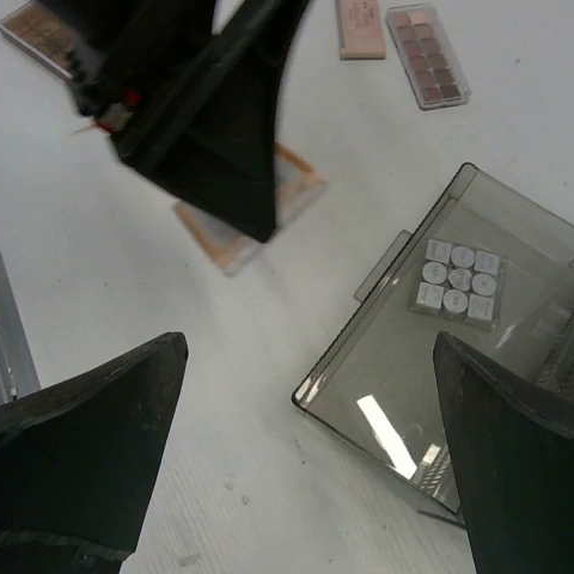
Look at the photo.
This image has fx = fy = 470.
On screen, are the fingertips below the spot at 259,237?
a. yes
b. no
a

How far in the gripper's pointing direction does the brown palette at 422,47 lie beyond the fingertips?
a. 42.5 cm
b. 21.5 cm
a

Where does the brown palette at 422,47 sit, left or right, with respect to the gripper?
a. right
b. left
a

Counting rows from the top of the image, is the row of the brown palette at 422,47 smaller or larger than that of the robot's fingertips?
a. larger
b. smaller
b

